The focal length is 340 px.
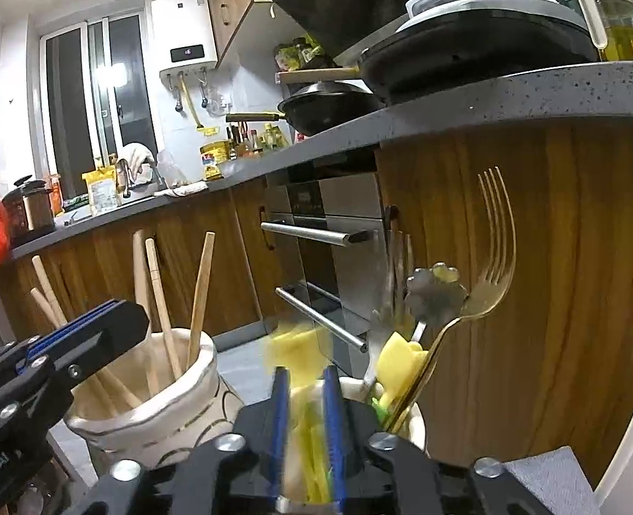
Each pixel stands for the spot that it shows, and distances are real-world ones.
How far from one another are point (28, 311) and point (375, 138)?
1.543 m

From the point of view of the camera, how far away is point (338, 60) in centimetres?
128.6

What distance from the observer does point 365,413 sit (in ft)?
0.294

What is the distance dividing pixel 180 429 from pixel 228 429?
2.4 centimetres

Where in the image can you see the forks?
[488,277]

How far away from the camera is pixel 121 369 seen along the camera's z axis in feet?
0.483

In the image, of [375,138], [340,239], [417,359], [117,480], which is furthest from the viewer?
[340,239]

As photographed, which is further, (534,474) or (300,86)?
(300,86)

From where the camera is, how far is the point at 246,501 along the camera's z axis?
60mm

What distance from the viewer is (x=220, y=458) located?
67 millimetres

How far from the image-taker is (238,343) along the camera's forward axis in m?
1.566

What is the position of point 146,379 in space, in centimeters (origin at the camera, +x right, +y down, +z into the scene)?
(-9.0, 6.3, 15.4)

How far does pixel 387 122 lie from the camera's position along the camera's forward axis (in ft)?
1.361

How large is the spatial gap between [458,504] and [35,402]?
119 millimetres

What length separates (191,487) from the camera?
57mm

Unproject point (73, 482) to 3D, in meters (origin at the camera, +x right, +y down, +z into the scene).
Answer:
(-0.687, 0.610, 0.597)

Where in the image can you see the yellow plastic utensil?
(302, 376)

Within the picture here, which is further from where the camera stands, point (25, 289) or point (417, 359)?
point (25, 289)

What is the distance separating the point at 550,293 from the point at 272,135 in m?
1.640
